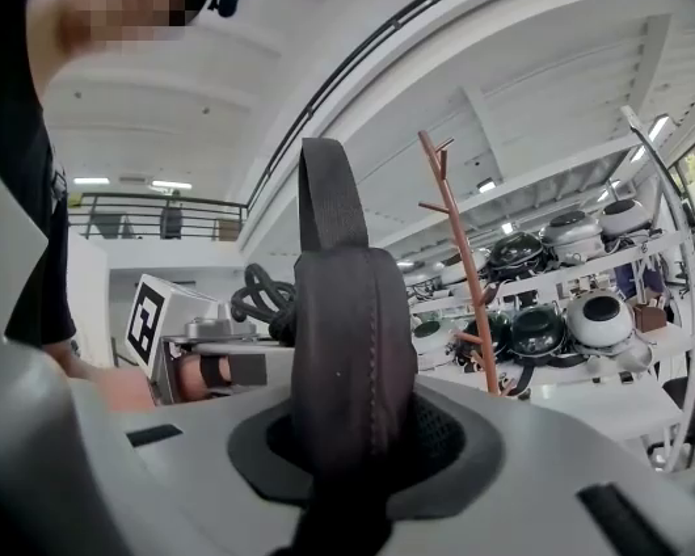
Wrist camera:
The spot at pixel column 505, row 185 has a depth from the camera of 2.3 feet.
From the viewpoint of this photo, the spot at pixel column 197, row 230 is 12.0 feet away.
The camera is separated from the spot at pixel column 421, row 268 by 4.2 feet.
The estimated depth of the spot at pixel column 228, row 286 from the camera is 13.3 feet.
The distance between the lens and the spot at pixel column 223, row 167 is 13.7 feet.
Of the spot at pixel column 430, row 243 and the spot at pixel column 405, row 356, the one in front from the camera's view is the spot at pixel column 405, row 356.
